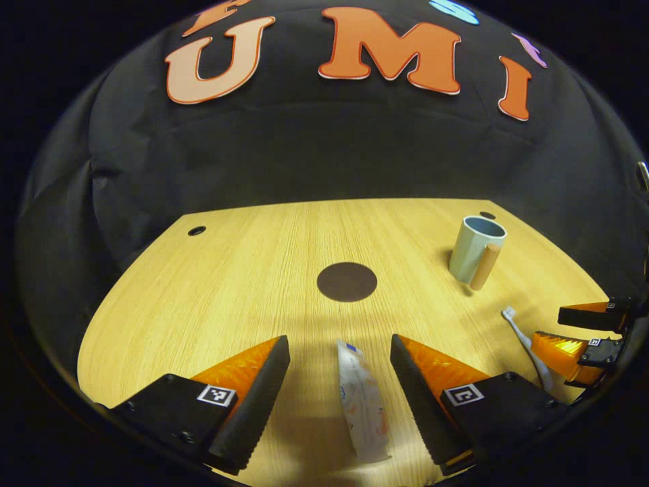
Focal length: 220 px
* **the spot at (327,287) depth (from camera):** 12.3 inches.
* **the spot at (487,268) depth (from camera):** 8.9 inches.
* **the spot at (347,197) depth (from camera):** 23.7 inches.
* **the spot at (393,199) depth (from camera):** 23.9 inches.
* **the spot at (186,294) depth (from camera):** 12.1 inches.
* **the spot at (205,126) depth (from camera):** 17.0 inches.
